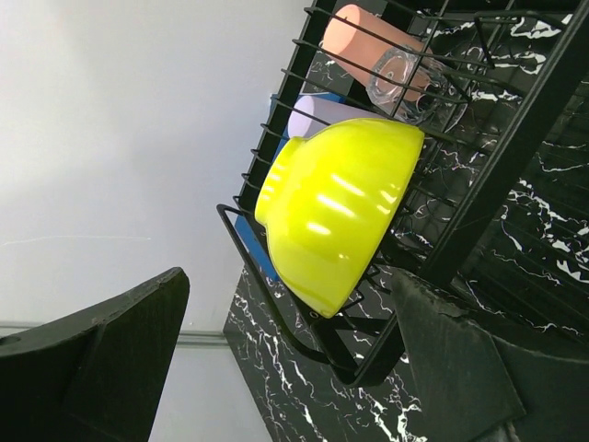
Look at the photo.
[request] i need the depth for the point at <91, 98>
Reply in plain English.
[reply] It's 63.6 centimetres away.
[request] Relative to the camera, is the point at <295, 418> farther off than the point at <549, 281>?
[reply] Yes.
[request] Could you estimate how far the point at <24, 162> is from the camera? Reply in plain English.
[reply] It's roughly 62.3 centimetres from the lens.
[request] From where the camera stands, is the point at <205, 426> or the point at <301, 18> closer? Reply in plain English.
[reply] Should be the point at <205, 426>.
